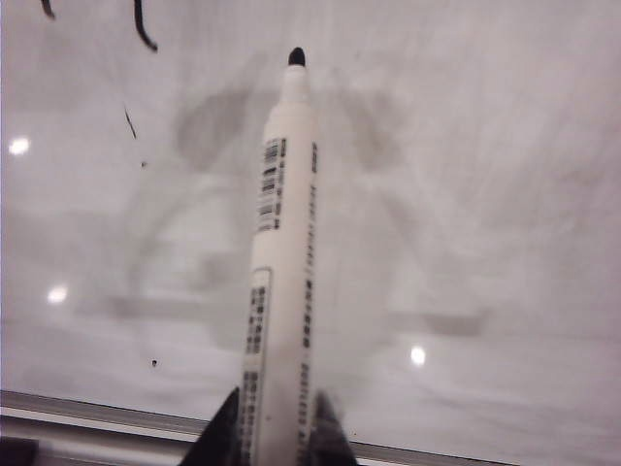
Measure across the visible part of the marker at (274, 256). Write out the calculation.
True span ≈ 1.4 cm
Edges: (252, 256), (314, 257)
Span in the image = √((314 − 252)² + (257 − 256)²) = 62 px
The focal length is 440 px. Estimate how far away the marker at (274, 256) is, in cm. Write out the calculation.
Depth = focal length × true span / span in the image = 440 × 1.4 / 62 = 9.9 cm
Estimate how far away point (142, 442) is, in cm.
30.8
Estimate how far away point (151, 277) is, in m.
0.20
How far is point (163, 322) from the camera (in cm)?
22.6
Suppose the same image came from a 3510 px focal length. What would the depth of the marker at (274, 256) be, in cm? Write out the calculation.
Depth = focal length × true span / span in the image = 3510 × 1.4 / 62 = 79.3 cm
